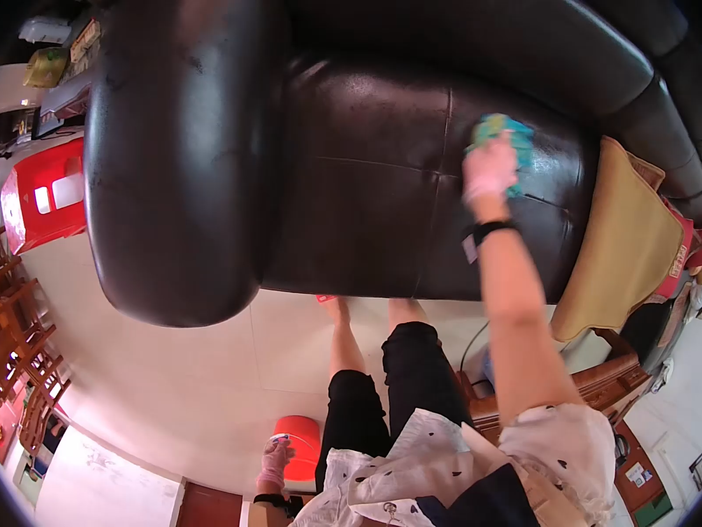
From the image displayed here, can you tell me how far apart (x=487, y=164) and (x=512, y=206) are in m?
0.141

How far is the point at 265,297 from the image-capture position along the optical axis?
0.981 meters

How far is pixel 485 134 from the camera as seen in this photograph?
1.332ft

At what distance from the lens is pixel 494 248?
365mm

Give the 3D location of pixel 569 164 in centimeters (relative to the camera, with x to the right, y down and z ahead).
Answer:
(53.2, -24.5, 46.7)

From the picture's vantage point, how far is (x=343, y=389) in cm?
68.7

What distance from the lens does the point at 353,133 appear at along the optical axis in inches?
17.64

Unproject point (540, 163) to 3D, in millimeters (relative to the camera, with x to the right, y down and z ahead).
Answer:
(414, -221, 459)

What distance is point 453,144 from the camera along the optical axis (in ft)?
1.515

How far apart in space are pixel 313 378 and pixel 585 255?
1165 millimetres

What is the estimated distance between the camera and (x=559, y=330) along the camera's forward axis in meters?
0.605

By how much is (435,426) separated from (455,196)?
44.6 cm

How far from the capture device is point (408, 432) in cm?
41.7

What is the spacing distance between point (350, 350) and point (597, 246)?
784 mm

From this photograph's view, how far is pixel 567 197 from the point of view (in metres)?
0.498

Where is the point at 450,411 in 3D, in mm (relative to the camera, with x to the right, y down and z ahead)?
(185, 275, 427)
